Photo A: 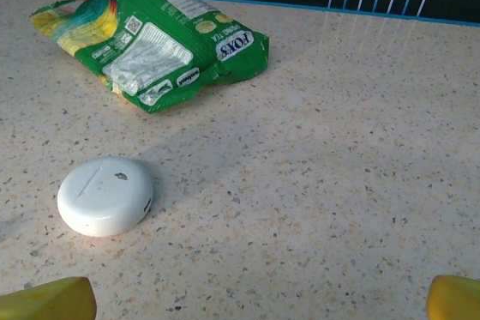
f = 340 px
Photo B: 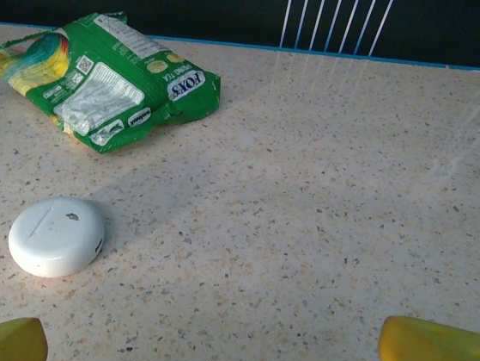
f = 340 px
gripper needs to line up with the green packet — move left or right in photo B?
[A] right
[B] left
B
